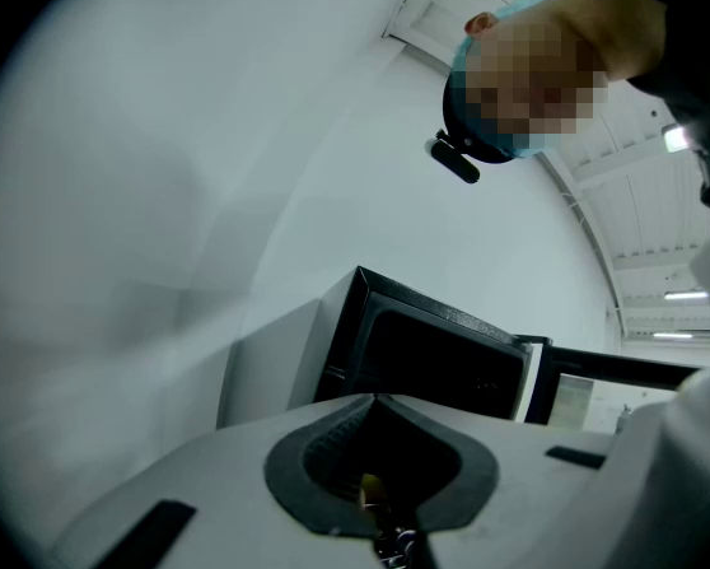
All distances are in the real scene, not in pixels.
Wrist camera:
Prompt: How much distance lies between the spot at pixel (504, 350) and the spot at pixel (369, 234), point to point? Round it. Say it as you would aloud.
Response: Nineteen inches

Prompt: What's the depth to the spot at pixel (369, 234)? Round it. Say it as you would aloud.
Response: Twenty-three inches

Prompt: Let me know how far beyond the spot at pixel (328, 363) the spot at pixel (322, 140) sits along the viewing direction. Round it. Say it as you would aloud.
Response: Fifteen inches

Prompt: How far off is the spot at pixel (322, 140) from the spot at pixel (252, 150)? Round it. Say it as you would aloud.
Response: Nine inches

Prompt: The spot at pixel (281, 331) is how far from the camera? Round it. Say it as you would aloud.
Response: Twenty inches

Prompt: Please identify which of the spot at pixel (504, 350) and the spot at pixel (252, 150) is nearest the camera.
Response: The spot at pixel (504, 350)

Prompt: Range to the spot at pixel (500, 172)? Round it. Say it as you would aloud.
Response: Thirty-four inches

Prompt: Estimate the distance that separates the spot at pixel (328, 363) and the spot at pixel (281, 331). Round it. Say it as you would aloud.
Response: Fourteen inches

